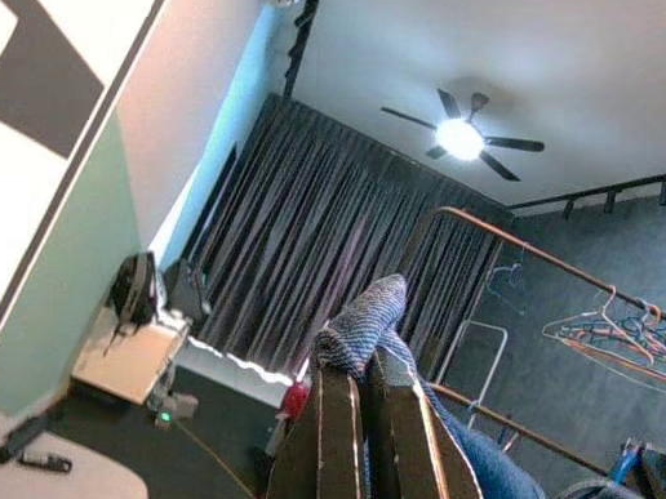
how far away is the surface at [90, 123] from the camera in this shot Answer: 4.5 ft
how far away is the surface at [143, 44] from the camera in this shot Answer: 4.9 ft
how far away is the surface at [20, 97] from the camera in this shot Answer: 3.3 ft
how far away is the surface at [26, 428] from the camera in this shot Answer: 4.0 ft
how far away is the surface at [453, 490] from the camera in this shot Answer: 0.2 ft
how far away is the surface at [61, 136] from the camera in this shot Answer: 4.1 ft
